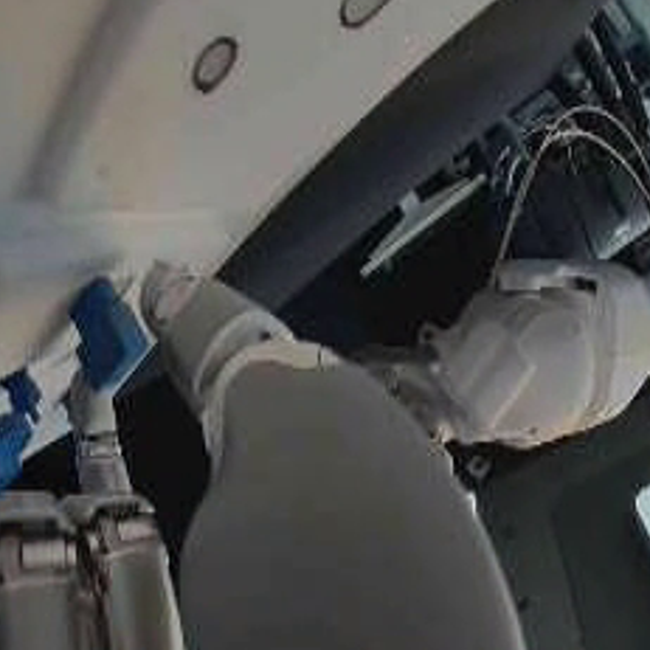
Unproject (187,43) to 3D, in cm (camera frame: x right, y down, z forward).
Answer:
(-2.4, -4.9, 7.1)

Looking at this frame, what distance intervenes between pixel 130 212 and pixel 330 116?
0.096 m

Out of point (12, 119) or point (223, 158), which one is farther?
point (223, 158)

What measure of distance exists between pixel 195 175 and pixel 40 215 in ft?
0.172

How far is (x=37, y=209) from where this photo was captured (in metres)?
0.076

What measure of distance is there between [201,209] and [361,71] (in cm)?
7.8

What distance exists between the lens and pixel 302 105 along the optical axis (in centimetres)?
13.7

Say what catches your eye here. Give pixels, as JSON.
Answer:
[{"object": "small blue block", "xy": [111, 327]}]

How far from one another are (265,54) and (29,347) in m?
0.107

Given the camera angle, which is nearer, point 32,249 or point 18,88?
point 18,88

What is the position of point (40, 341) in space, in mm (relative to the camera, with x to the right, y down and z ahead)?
(-99, 0, 109)

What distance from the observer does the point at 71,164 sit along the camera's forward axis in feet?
0.229

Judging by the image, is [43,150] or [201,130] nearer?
[43,150]

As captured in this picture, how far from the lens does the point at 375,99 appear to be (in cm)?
18.9

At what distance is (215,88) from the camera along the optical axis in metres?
0.091

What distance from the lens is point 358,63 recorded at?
14.1cm

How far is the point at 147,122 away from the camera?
81 mm

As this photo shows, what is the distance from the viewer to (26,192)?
0.069 m
